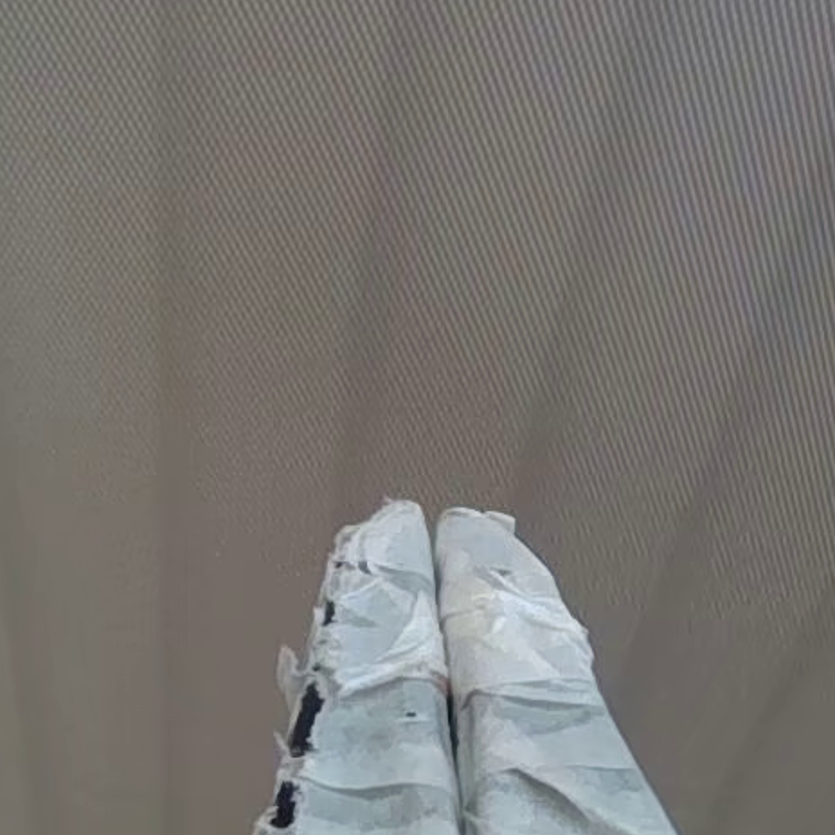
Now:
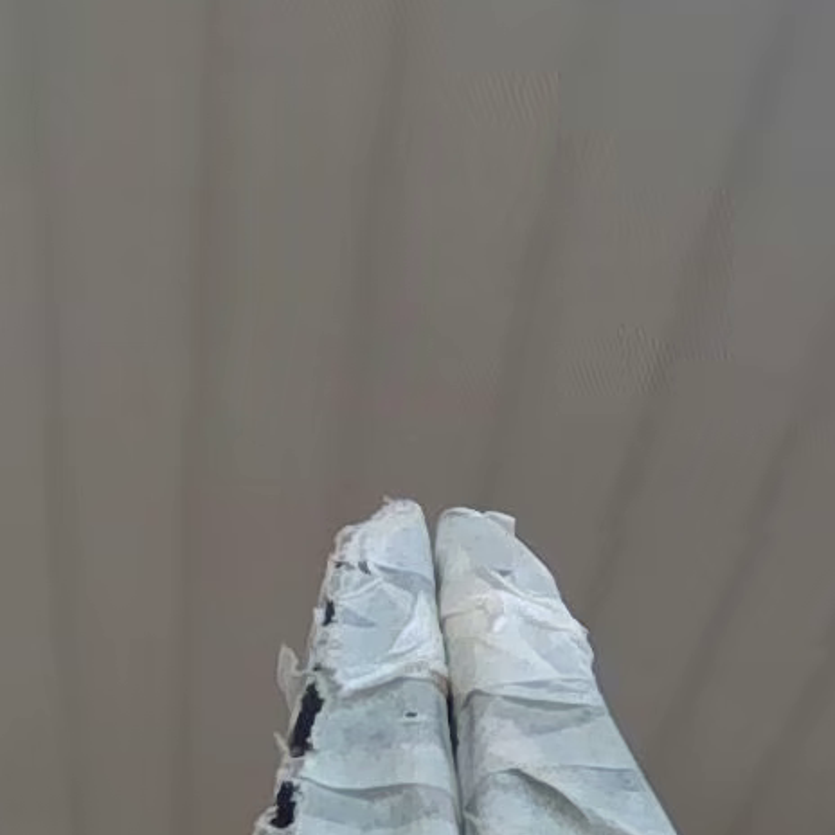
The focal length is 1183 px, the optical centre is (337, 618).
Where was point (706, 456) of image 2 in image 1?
[756, 582]
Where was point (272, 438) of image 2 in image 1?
[264, 563]
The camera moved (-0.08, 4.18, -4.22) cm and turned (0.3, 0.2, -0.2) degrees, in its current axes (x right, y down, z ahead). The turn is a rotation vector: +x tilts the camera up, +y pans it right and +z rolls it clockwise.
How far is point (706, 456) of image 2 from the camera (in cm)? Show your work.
Same point in image 1: (756, 582)
Lens distortion: small
Without the rotation = (756, 582) rotated by (-0.3, -0.2, 0.2) degrees = (751, 590)
Shift in y = 590 - 456 = 134 px
Pixels from centre = 590 - 618 = -28 px
Depth = (focal length * move down - pixels from centre * move ahead) / shift = (1183 * 4.18 - (-28) * (-4.22)) / 134 = (4944.94 - 118.16) / 134 = 4826.78 / 134 = 36.0 cm
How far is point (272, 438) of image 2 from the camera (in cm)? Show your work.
Same point in image 1: (264, 563)
Lens distortion: small
Without the rotation = (264, 563) rotated by (-0.3, -0.2, 0.2) degrees = (260, 569)
Shift in y = 569 - 438 = 131 px
Pixels from centre = 569 - 618 = -49 px
Depth = (focal length * move down - pixels from centre * move ahead) / shift = (1183 * 4.18 - (-49) * (-4.22)) / 131 = (4944.94 - 206.78) / 131 = 4738.16 / 131 = 36.2 cm
